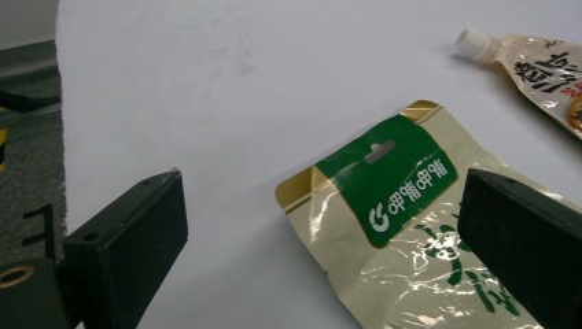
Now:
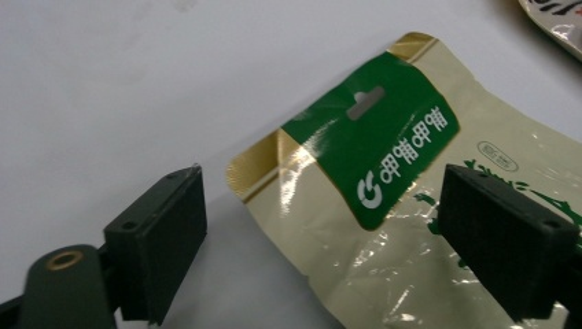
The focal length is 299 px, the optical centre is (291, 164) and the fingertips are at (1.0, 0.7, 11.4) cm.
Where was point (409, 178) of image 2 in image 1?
[412, 212]
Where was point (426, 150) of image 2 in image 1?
[427, 191]
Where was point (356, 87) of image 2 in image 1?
[373, 139]
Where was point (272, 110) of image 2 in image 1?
[308, 152]
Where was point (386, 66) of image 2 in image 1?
[397, 125]
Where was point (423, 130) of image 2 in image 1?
[426, 176]
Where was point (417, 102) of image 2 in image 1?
[422, 154]
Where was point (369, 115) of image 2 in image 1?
[382, 161]
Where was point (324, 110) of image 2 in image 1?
[347, 155]
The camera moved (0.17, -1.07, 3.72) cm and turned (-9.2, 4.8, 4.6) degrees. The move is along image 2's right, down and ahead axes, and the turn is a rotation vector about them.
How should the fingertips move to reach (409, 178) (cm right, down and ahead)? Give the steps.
Match in image 1: (412, 212)
Lens distortion: small
With the camera's turn undone = (412, 212) rotated by (9.2, -4.8, -4.6) degrees = (384, 154)
Parallax in x = 384 - 409 = -25 px
Pixels from centre = 384 - 291 = 93 px
Depth = (focal length * move right - pixels from centre * move ahead) / parallax = (299 * 0.17 - 93 * 3.72) / (-25) = (50.83 - 345.96) / (-25) = -295.13 / (-25) = 11.8 cm
Right of the camera = (x - centre x) * depth / focal length = (409 - 291) * 11.8 / 299 = 4.7 cm
Down from the camera = (y - centre y) * depth / focal length = (178 - 164) * 11.8 / 299 = 0.6 cm
Offset = (right, down, depth) - fingertips = (4.7, 0.6, 11.8) - (1.0, 0.7, 11.4) = (3.7, -0.1, 0.4) cm
Between the fingers? maybe
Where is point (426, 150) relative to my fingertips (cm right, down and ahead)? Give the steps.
Match in image 1: (427, 191)
Lens distortion: small
With the camera's turn undone = (427, 191) rotated by (9.2, -4.8, -4.6) degrees = (398, 133)
Parallax in x = 398 - 426 = -28 px
Pixels from centre = 398 - 291 = 107 px
Depth = (focal length * move right - pixels from centre * move ahead) / parallax = (299 * 0.17 - 107 * 3.72) / (-28) = (50.83 - 398.04) / (-28) = -347.21 / (-28) = 12.4 cm
Right of the camera = (x - centre x) * depth / focal length = (426 - 291) * 12.4 / 299 = 5.6 cm
Down from the camera = (y - centre y) * depth / focal length = (150 - 164) * 12.4 / 299 = -0.6 cm
Offset = (right, down, depth) - fingertips = (5.6, -0.6, 12.4) - (1.0, 0.7, 11.4) = (4.6, -1.3, 1.0) cm
Between the fingers? maybe
